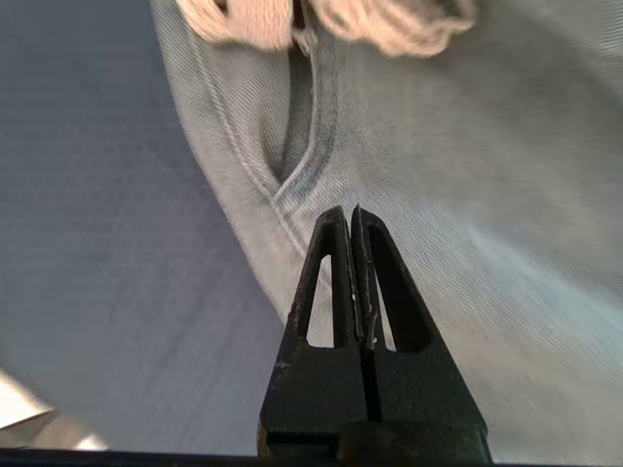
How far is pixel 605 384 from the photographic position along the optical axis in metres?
0.16

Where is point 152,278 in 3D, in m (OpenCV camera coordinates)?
(-0.075, 0.021, 0.197)

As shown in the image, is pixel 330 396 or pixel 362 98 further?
pixel 362 98

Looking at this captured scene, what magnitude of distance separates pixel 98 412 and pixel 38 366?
4.0 centimetres

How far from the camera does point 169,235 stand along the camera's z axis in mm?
195

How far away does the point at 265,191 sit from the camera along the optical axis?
0.16 metres

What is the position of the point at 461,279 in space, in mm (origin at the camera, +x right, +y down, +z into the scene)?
(58, 17, 158)

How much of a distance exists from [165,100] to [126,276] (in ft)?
0.28

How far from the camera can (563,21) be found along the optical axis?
14.0cm

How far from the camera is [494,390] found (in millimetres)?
166

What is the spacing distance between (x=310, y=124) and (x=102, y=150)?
10.5 centimetres

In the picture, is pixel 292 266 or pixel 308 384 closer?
pixel 308 384

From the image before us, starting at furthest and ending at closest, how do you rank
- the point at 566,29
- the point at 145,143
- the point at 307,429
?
the point at 145,143
the point at 566,29
the point at 307,429

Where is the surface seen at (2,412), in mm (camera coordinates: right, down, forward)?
(-175, 101, 233)

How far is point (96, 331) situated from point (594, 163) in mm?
230

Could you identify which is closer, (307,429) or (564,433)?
(307,429)

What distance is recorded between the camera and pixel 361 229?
11.7cm

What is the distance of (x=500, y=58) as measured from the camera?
0.15 m

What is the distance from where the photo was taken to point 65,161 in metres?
0.20

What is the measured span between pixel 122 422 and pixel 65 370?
0.133ft

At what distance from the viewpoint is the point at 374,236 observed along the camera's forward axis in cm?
11.7

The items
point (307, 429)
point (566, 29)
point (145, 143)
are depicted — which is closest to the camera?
point (307, 429)

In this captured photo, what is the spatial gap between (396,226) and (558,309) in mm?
69
